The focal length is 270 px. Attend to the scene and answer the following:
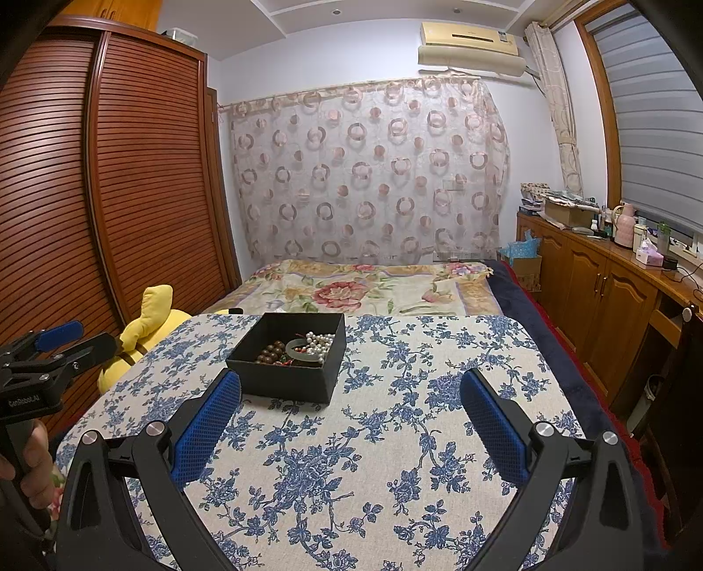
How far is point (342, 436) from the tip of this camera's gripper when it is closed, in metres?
0.172

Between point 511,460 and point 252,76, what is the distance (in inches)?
109.11

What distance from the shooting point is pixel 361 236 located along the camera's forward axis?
86.39 inches

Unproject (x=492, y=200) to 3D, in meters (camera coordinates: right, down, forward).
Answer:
(1.138, -0.764, 1.860)

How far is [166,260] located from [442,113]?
208.8cm

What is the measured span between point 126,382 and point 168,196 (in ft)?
3.092

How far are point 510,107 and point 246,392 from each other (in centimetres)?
251.5

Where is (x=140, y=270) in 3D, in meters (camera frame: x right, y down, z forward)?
(-0.813, -0.099, 0.814)

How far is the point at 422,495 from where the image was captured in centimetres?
18.5

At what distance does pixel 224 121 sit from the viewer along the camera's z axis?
188.8cm

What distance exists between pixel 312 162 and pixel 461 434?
217.9 cm

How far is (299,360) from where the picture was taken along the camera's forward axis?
1.173 ft

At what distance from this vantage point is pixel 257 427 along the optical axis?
0.900 feet

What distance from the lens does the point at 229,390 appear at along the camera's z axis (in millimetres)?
94

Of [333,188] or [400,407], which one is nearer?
[400,407]

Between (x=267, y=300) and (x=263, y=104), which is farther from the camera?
(x=263, y=104)

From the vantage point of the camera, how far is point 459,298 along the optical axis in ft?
3.672

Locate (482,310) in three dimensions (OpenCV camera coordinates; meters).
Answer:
(0.531, 0.056, 0.999)

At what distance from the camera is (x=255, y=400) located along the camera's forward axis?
1.031 ft

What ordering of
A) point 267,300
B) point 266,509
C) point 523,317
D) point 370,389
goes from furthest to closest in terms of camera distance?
point 267,300
point 523,317
point 370,389
point 266,509

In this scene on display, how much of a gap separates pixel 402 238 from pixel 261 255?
4.179ft

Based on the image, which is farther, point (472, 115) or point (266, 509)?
point (472, 115)

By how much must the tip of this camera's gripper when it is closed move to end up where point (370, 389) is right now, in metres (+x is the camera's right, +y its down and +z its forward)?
(0.024, 0.079, 0.194)

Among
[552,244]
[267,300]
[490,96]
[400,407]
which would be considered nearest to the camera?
[400,407]

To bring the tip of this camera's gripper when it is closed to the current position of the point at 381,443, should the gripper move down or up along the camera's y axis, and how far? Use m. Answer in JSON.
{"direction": "down", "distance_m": 0.114}

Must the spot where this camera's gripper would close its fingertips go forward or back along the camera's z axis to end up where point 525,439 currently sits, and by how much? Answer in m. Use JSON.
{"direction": "back", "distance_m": 0.070}

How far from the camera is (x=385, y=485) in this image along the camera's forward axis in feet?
0.660
